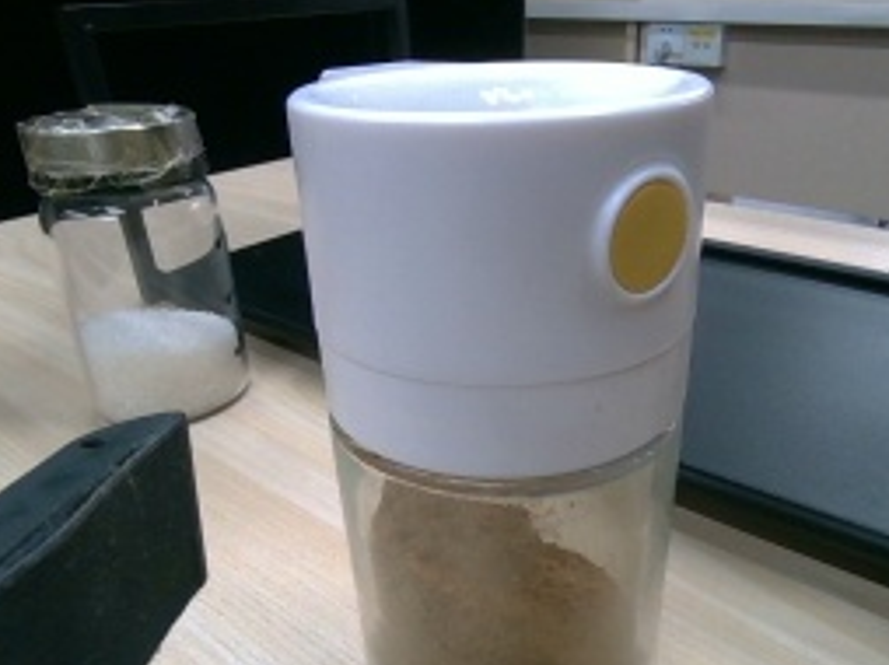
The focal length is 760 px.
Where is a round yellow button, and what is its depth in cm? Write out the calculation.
Pixel: (645, 250)
Edges: (634, 293), (662, 181)
Size in the image = sqrt((662 - 634)^2 + (293 - 181)^2) = 115 px
True size ≈ 1.6 cm
Depth = focal length * true size / size in the image = 760 * 1.6 / 115 = 10.6 cm
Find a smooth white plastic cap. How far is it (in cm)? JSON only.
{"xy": [502, 180], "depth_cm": 9.8}
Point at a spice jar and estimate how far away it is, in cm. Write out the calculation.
Pixel: (113, 155)
Edges: (68, 279), (221, 241)
Size in the image = sqrt((221 - 68)^2 + (279 - 241)^2) = 158 px
True size ≈ 5.6 cm
Depth = focal length * true size / size in the image = 760 * 5.6 / 158 = 26.9 cm
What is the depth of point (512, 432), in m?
0.12
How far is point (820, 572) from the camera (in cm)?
22.2
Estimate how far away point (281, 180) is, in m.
0.64
